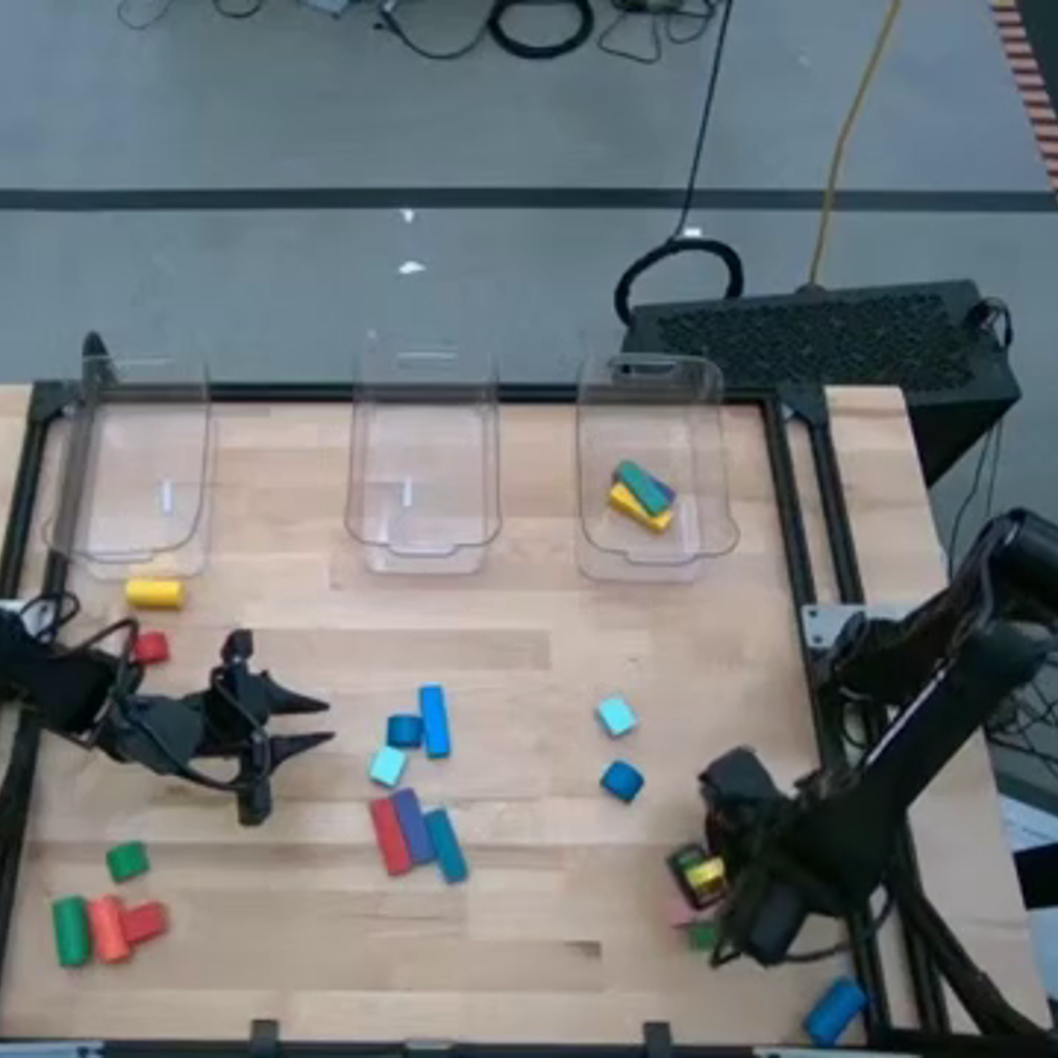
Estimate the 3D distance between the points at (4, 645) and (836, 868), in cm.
66.8
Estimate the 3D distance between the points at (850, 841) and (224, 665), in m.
0.525
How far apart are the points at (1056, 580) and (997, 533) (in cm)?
4.8
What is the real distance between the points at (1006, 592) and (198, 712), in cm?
66.7
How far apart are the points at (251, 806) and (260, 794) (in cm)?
1.2
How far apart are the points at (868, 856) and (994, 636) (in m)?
0.185
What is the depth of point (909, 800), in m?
0.674
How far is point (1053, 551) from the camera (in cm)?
65.7
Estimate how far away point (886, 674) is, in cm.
87.6
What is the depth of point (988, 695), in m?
0.642
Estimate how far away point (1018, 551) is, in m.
0.663
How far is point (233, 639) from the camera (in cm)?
90.7
